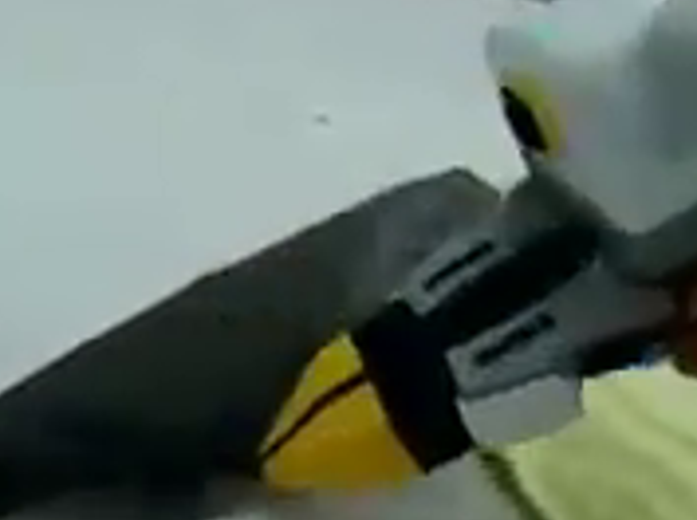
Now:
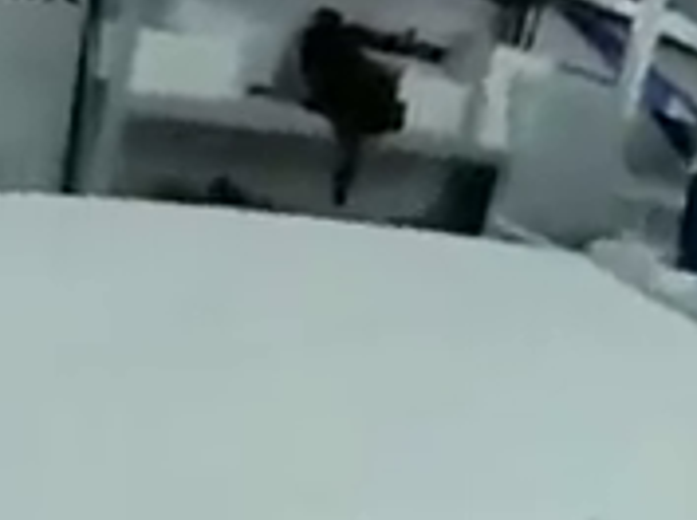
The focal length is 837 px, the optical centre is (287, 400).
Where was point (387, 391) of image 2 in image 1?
[391, 54]
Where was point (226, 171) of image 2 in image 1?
out of view
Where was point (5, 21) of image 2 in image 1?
out of view
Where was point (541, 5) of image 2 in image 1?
out of view
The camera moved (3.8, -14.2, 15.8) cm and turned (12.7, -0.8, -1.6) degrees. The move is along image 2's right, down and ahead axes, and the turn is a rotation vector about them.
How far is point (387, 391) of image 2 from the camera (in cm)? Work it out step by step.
Same point in image 1: (391, 54)
Lens distortion: too large to triangulate
Estimated depth ≈ 60.9 cm
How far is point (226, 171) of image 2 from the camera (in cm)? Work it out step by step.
Same point in image 1: out of view, so can't triangulate
Estimated depth ≈ 246.5 cm
